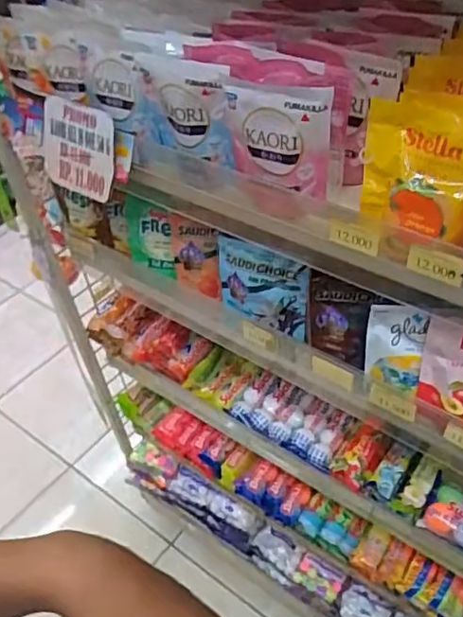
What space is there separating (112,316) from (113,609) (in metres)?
0.830

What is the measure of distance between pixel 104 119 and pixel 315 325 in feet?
1.151

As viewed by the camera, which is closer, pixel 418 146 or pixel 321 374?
pixel 418 146

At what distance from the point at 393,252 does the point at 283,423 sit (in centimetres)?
48.4

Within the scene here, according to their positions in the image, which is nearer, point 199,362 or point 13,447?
point 199,362

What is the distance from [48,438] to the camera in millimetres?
1876

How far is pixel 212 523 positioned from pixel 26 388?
43.24 inches

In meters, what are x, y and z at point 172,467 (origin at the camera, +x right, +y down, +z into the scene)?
(-0.138, 0.382, 1.345)

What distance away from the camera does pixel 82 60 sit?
0.680m

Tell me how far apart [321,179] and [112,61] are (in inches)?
11.75

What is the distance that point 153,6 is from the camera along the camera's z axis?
2.537 feet

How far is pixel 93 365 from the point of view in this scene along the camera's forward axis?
3.924 ft

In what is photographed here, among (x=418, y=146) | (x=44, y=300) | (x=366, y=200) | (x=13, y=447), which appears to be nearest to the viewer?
(x=418, y=146)

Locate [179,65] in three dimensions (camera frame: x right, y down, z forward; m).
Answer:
(-0.052, -0.248, 0.573)

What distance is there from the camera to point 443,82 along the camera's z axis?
0.533 m

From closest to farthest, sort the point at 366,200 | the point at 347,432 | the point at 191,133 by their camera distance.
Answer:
the point at 366,200, the point at 191,133, the point at 347,432

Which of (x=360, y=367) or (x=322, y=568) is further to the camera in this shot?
(x=322, y=568)

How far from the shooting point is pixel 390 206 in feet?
1.647

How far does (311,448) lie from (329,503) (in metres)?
0.231

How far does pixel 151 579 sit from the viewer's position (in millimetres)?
365

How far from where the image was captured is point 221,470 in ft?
3.794

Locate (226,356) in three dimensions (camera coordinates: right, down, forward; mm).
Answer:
(-7, 88, 1018)

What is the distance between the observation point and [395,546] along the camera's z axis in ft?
3.125
